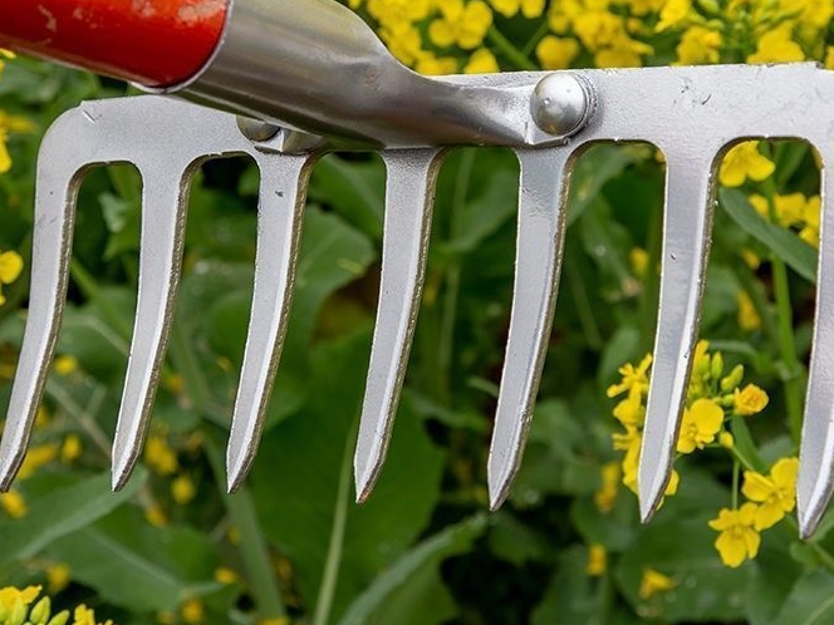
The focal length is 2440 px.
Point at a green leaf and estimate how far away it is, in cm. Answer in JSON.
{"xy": [140, 561], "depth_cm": 68.9}
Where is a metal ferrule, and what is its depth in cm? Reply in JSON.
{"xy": [338, 73], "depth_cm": 43.6}
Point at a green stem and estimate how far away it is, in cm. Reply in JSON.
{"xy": [332, 554], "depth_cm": 71.5}
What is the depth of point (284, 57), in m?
0.43
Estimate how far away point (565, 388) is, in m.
0.80
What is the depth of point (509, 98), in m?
0.45
